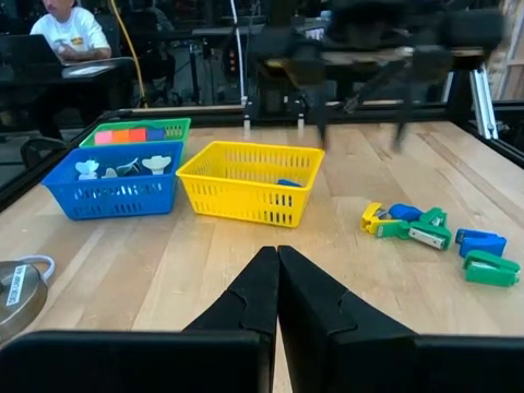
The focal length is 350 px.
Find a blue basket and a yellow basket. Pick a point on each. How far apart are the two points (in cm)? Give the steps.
Blue basket: pixel (140, 194), depth ≈ 40.9 cm
Yellow basket: pixel (231, 169), depth ≈ 50.5 cm
Offset across the image ≈ 11.0 cm
Depth offset = 50.5 - 40.9 = 9.6 cm
Distance = √(offset across the image² + depth offset²) = √(11.0² + 9.6²) = 14.6 cm
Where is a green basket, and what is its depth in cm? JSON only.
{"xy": [176, 126], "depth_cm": 58.7}
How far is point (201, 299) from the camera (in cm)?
29.9
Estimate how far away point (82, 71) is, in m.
2.042
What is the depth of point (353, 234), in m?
0.372
